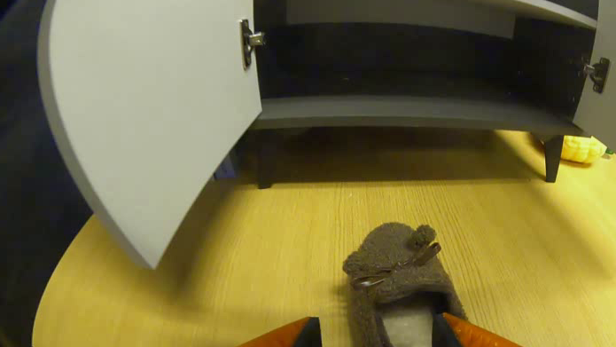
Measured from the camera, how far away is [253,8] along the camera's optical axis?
0.267 meters

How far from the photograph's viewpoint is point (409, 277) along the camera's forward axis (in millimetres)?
182

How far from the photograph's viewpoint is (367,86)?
40.3cm

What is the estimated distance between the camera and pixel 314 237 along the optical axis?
322 mm

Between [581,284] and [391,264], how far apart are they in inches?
9.75

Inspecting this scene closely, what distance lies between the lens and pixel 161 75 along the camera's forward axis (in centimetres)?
15.4

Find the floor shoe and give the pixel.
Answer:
(401, 327)

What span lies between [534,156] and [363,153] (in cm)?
33.7

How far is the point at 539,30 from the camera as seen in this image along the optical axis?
32.7cm

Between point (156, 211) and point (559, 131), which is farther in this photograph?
point (559, 131)

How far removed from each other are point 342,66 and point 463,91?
0.797ft

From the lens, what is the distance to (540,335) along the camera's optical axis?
0.154 m

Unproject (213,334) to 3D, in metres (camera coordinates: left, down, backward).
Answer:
(0.103, 0.169, -0.222)

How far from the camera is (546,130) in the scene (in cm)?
27.4

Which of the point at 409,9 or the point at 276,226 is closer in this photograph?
the point at 276,226

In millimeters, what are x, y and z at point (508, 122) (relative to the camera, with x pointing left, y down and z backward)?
(-241, -76, -280)

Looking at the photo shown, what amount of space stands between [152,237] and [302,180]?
287 millimetres

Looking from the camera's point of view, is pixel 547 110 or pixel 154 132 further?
pixel 547 110
